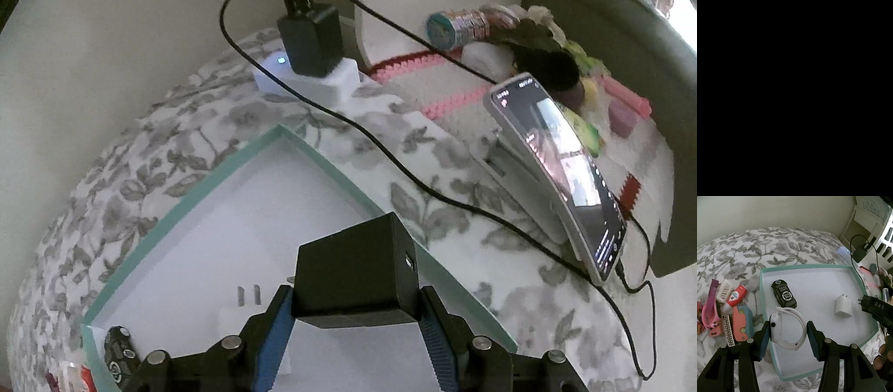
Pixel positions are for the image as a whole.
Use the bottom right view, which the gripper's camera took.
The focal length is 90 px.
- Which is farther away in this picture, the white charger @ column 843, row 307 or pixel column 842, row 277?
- pixel column 842, row 277
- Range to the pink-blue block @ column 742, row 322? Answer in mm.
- 146 mm
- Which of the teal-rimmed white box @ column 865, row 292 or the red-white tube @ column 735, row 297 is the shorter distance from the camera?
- the red-white tube
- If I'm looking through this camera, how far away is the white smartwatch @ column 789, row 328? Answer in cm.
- 17.4 cm
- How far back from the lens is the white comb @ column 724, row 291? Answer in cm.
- 16.3 cm
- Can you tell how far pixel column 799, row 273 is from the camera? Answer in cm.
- 23.9 cm
